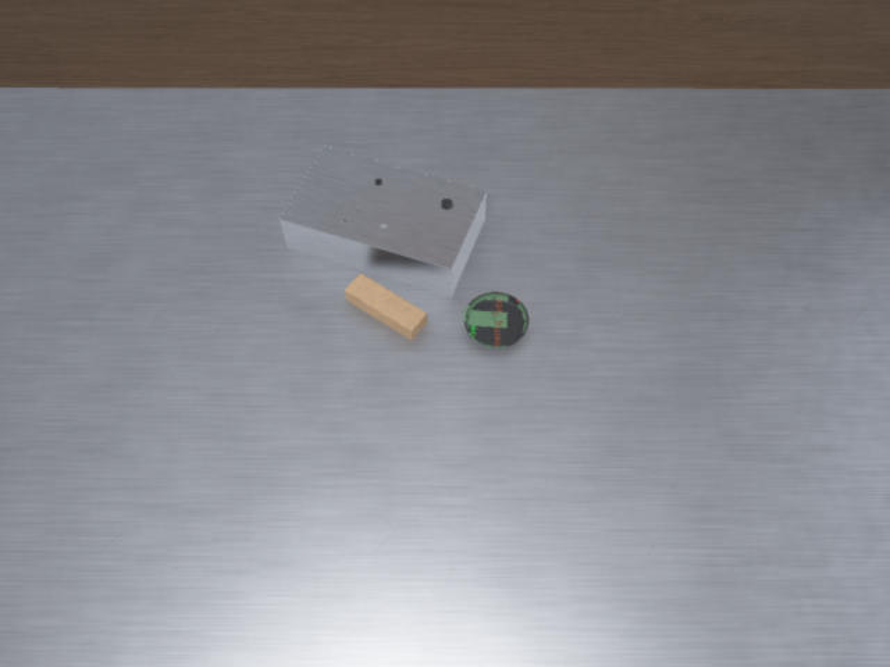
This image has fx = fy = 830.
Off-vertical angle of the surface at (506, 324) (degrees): 90
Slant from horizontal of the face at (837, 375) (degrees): 0
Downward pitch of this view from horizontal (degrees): 58
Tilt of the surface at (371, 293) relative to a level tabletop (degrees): 0
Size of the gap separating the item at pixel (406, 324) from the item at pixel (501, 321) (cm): 2.9
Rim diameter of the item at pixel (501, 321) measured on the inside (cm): 5.0
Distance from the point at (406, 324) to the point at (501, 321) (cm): 7.8
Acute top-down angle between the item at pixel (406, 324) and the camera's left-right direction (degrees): 36
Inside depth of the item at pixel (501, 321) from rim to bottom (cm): 0.7
